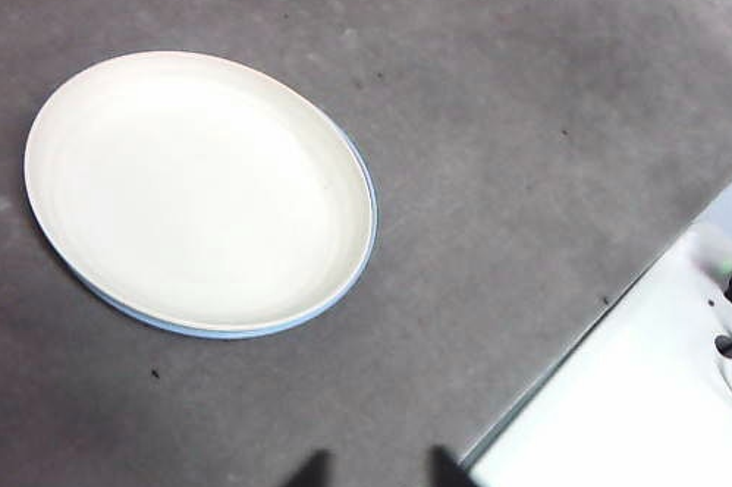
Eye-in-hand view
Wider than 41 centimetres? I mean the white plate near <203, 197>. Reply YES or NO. NO
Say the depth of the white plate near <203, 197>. 426 millimetres
